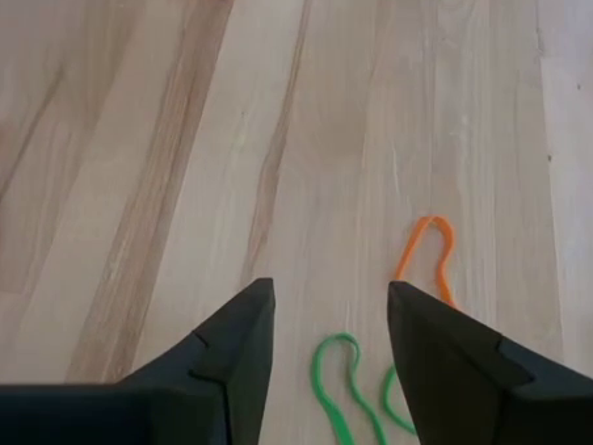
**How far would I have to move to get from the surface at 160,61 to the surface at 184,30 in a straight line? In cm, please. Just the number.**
2.5

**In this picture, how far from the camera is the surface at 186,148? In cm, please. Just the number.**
21.5

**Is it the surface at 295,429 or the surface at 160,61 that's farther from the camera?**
surface at 160,61

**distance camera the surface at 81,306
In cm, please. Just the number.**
17.9

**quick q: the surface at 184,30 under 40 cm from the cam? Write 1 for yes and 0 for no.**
1

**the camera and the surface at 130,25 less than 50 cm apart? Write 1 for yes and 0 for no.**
1

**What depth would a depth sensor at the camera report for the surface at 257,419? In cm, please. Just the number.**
8.9

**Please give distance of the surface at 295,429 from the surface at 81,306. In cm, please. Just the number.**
10.8

